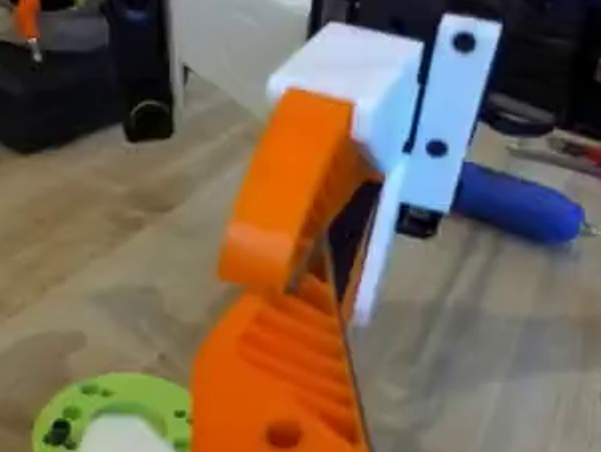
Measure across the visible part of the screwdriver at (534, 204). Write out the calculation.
Actual size ≈ 4.5 cm
Endpoints: (524, 237), (541, 185)
Size in pixels = sqrt((541 - 524)^2 + (237 - 185)^2) = 55 px
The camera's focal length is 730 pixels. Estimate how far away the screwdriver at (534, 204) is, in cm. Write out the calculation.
Distance = focal length * actual size / size in pixels = 730 * 4.5 / 55 = 59.7 cm
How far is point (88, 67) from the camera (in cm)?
64.7
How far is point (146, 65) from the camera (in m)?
0.350
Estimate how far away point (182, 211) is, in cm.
58.7
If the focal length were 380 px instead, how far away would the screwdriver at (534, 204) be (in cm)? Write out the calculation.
Distance = focal length * actual size / size in pixels = 380 * 4.5 / 55 = 31.1 cm
